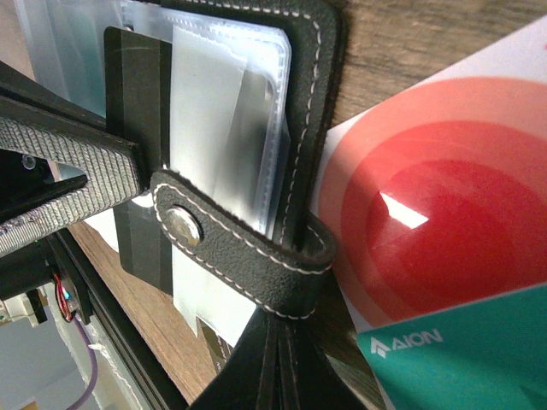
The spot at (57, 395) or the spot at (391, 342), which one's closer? The spot at (391, 342)
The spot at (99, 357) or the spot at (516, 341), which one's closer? The spot at (516, 341)
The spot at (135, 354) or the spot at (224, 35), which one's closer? The spot at (224, 35)
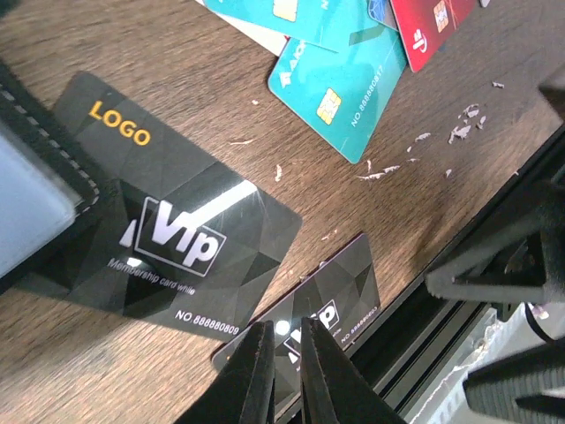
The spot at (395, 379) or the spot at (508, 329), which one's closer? The spot at (395, 379)
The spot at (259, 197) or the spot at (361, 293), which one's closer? The spot at (259, 197)
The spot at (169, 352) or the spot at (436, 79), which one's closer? The spot at (169, 352)
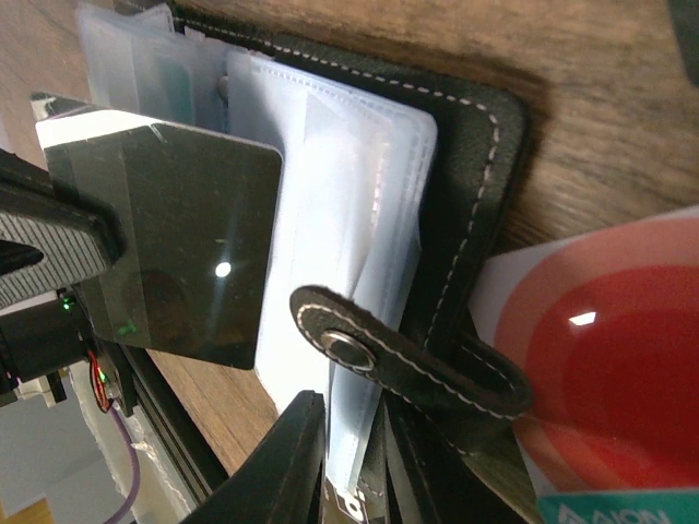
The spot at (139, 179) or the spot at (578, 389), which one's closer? The spot at (578, 389)
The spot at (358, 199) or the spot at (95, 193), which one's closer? The spot at (358, 199)
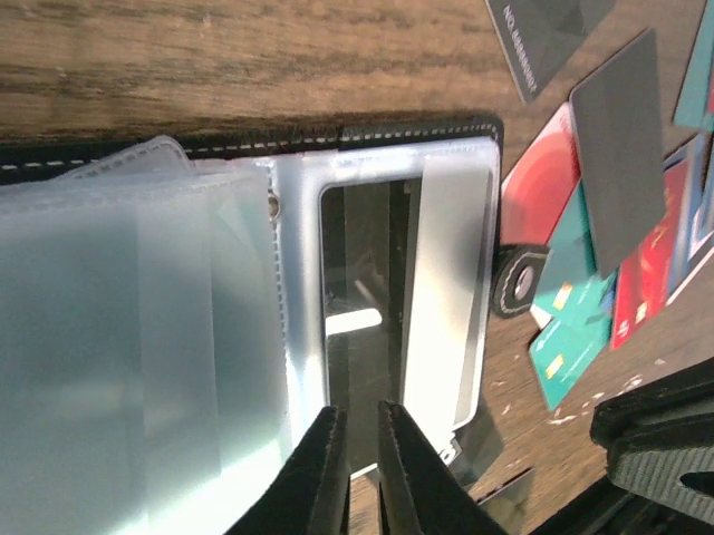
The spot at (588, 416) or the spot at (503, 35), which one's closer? The spot at (503, 35)
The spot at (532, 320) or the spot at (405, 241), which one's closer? The spot at (405, 241)
